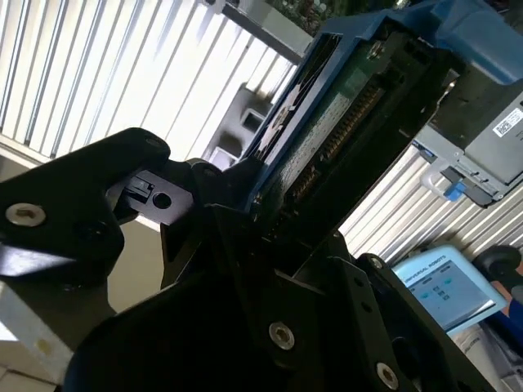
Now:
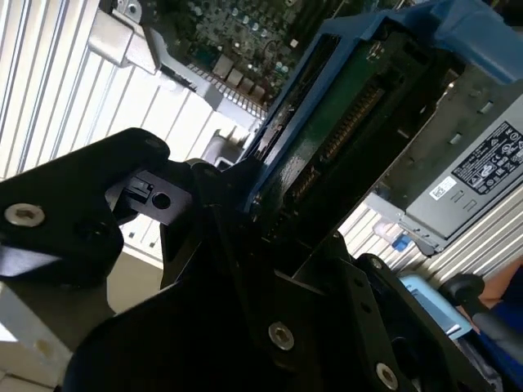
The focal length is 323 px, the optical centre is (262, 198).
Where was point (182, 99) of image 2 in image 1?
[207, 47]
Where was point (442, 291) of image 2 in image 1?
[476, 263]
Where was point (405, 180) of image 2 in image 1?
[459, 121]
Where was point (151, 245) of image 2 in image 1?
hidden
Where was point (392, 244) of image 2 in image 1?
[443, 194]
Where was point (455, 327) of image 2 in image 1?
[488, 303]
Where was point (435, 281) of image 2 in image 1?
[469, 253]
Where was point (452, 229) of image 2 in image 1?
[513, 174]
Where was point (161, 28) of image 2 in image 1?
out of view
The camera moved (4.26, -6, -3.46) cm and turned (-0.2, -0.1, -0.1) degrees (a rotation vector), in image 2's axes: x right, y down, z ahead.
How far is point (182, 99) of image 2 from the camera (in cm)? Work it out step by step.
Match in image 1: (207, 47)
Lens distortion: small
With the camera's turn undone = (207, 47) rotated by (0.2, 0.1, 0.1) degrees = (208, 46)
Disparity in y = 46 - 99 = -53 px
Pixels from centre = 46 - 198 = -152 px
Depth = (focal length * move down - pixels from centre * move ahead) / disparity = (323 * (-6) - (-152) * (-3.46)) / (-53) = (-1938 - 525.92) / (-53) = -2463.92 / (-53) = 46.5 cm
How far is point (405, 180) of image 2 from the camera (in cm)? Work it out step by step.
Match in image 1: (459, 121)
Lens distortion: small
With the camera's turn undone = (459, 121) rotated by (0.2, 0.1, 0.1) degrees = (460, 120)
Disparity in y = 120 - 180 = -60 px
Pixels from centre = 120 - 198 = -78 px
Depth = (focal length * move down - pixels from centre * move ahead) / disparity = (323 * (-6) - (-78) * (-3.46)) / (-60) = (-1938 - 269.88) / (-60) = -2207.88 / (-60) = 36.8 cm
